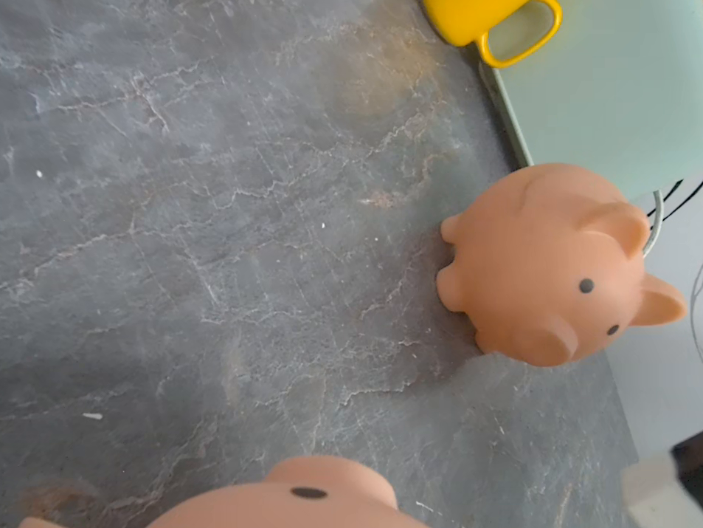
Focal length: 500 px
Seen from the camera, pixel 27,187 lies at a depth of 5.6 in.
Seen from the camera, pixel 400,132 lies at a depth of 14.5 in.
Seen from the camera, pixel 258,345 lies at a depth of 7.6 in.
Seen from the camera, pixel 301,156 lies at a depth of 10.3 in.
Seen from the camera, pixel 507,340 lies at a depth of 12.3 in.
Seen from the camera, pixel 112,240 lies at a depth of 6.2 in.
